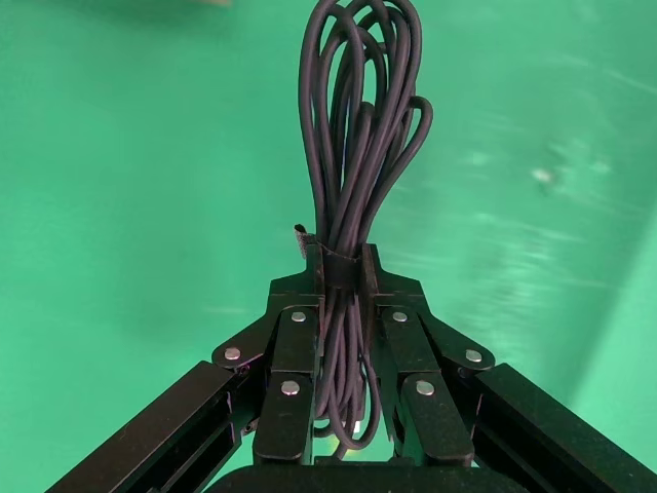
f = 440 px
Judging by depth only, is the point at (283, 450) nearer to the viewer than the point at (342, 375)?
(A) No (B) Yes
(B)
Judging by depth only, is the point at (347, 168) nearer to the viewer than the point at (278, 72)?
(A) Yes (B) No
(A)
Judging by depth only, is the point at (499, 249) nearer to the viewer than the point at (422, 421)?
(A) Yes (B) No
(B)
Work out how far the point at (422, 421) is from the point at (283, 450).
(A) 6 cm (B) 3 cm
(B)
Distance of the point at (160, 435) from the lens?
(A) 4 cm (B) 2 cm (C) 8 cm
(C)
